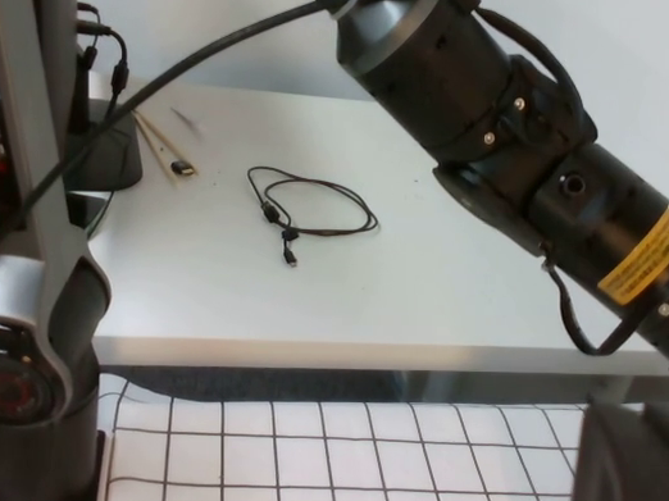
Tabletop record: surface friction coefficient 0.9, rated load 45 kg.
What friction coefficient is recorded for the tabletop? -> 0.9
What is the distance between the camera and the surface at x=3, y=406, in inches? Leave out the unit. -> 16.3
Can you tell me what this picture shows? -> Black robotic arm parts frame a white table with a looped black cable and a few small items on it, with a white grid-patterned surface in front.
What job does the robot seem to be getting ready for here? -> Possibly handling a cable
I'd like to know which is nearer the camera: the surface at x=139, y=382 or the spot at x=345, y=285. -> surface at x=139, y=382
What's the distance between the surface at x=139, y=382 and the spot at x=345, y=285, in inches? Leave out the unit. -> 8.5
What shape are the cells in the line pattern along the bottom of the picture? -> They are four-sided, roughly square cells.
